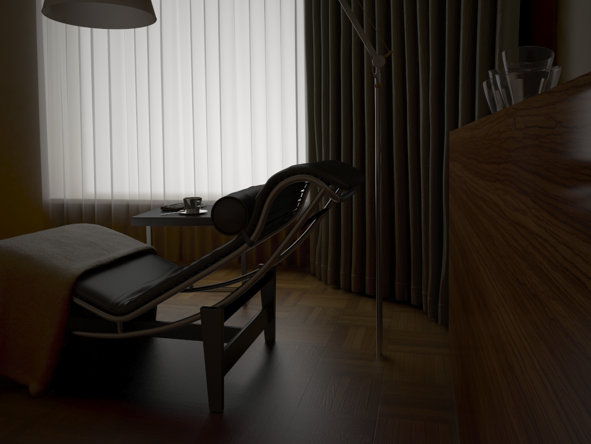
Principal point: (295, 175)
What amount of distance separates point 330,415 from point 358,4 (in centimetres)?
211

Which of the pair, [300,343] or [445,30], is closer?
[300,343]

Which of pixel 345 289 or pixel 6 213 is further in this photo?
pixel 6 213

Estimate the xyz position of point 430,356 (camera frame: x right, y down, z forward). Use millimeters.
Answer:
(547, 730, 2059)

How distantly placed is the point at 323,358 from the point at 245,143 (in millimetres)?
1833

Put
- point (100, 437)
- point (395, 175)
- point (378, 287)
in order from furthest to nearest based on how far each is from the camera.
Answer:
point (395, 175), point (378, 287), point (100, 437)

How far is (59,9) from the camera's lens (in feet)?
7.22

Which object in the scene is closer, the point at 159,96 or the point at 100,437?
the point at 100,437

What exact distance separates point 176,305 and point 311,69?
1.65 meters

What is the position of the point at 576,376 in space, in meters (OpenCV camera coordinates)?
(0.18, 0.13, 0.33)

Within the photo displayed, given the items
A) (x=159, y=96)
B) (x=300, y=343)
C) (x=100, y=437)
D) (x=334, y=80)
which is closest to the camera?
(x=100, y=437)

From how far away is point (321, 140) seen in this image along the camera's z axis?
3.20 m

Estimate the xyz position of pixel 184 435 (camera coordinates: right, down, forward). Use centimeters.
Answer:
(-33, 77, 153)

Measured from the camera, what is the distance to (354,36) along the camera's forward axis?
2846 mm

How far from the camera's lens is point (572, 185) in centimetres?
34

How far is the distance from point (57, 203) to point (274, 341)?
96.9 inches

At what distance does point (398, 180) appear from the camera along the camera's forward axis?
8.82ft

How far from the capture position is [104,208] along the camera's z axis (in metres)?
3.83

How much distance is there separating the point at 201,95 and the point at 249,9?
67 cm

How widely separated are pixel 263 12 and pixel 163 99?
93cm

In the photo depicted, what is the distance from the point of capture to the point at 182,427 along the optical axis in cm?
157

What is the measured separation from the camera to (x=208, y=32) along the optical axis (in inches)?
139

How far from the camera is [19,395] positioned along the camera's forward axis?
1791 millimetres
